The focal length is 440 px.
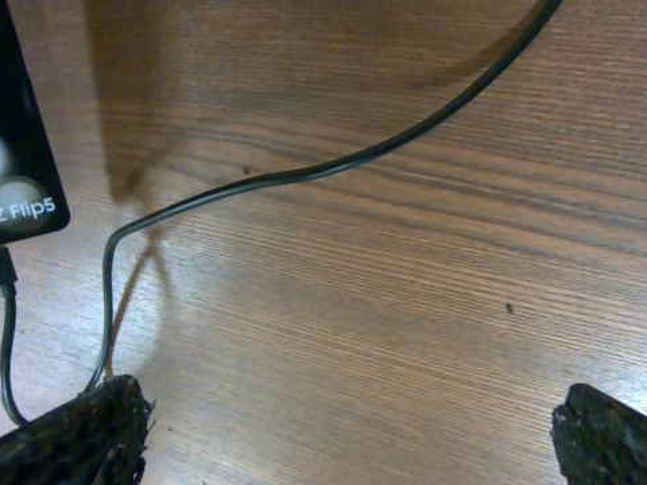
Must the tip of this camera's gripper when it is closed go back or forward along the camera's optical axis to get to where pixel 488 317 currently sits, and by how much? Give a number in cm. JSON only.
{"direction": "forward", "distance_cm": 9.4}

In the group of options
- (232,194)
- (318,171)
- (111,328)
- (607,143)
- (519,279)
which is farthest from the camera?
(111,328)

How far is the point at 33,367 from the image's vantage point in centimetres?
32.3

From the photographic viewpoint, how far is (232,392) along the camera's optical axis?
25.6cm

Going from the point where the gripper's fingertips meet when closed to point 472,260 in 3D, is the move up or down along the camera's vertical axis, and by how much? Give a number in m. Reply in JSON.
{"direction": "up", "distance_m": 0.027}

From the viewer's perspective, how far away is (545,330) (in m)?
0.180

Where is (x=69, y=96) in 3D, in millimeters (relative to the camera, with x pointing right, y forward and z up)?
(-141, 252, 81)

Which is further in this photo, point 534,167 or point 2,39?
point 2,39

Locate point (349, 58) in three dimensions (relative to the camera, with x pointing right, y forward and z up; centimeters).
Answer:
(1.2, 18.7, 7.9)

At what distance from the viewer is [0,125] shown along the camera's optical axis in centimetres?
20.5

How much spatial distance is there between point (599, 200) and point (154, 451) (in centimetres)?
29.8

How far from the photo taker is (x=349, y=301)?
0.699ft

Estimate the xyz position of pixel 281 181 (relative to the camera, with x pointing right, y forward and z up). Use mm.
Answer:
(-20, 212, 29)

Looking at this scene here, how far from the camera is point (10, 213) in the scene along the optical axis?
217 millimetres

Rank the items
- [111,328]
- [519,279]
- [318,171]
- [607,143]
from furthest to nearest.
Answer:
[111,328] → [318,171] → [519,279] → [607,143]

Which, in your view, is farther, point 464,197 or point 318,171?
point 318,171

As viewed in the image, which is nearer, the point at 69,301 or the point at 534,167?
the point at 534,167

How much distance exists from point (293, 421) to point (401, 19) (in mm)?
208

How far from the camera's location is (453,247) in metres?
0.187

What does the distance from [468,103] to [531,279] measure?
0.078 metres

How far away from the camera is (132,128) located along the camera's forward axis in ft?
0.788

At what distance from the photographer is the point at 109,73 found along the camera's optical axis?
238 millimetres

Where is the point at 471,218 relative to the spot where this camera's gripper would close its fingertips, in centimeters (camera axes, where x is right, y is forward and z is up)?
(5.6, 8.7, 4.5)

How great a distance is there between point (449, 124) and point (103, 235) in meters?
0.207

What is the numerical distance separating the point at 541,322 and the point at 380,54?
13.2cm

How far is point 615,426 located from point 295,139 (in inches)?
6.61

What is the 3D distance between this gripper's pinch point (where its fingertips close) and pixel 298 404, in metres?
0.156
